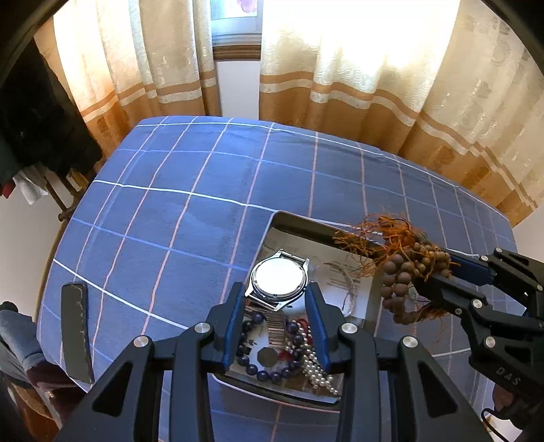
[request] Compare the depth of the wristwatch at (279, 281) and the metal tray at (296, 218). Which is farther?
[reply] The metal tray.
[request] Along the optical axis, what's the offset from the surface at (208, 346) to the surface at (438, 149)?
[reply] Around 51.2 cm.
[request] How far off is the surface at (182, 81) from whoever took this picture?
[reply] Around 49.2 cm.
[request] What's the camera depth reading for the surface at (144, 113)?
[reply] Around 65.6 cm.
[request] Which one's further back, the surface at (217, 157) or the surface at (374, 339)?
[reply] The surface at (217, 157).
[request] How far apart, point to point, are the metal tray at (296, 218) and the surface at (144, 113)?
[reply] Around 87.0 cm.
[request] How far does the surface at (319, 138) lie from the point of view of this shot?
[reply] Around 36.8 cm.
